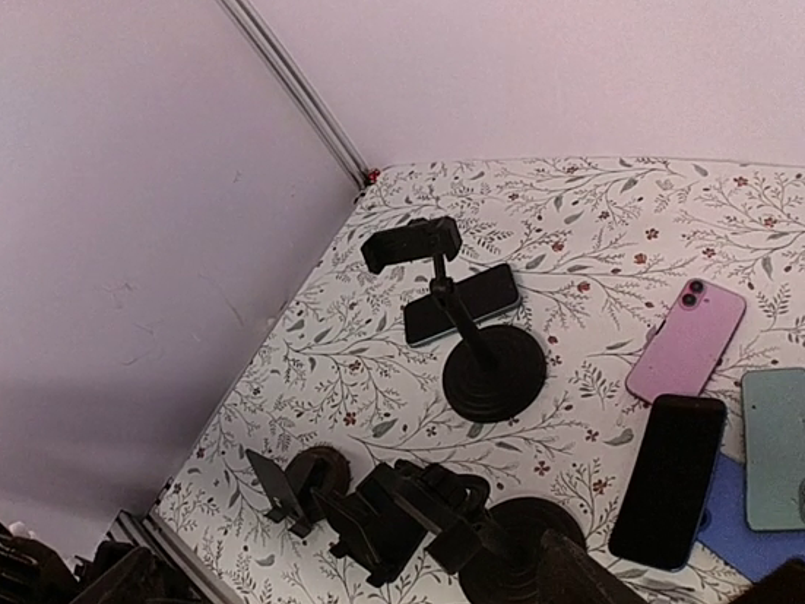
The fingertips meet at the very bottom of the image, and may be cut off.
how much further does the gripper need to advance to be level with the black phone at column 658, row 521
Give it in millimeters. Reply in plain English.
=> The fingertips would come level with the black phone at column 658, row 521 after a forward move of 154 mm.
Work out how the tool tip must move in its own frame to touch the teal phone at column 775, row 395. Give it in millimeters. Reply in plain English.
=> In the end effector's own frame, reaching the teal phone at column 775, row 395 takes a move of 366 mm right, 102 mm down and 189 mm forward.
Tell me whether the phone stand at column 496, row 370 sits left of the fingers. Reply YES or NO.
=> NO
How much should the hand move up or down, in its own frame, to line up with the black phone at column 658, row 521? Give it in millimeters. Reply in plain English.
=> The TCP, moving up or down in the gripper's own frame to center on the black phone at column 658, row 521, needs to go 188 mm down.
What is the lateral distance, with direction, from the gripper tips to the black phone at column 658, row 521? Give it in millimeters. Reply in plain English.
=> Laterally, the black phone at column 658, row 521 lies away from the gripper tips by 244 mm right.
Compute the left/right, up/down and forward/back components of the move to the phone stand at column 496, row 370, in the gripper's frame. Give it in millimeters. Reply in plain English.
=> The fingertips will meet the phone stand at column 496, row 370 after a gripper-frame move of 154 mm right, 167 mm down and 357 mm forward.
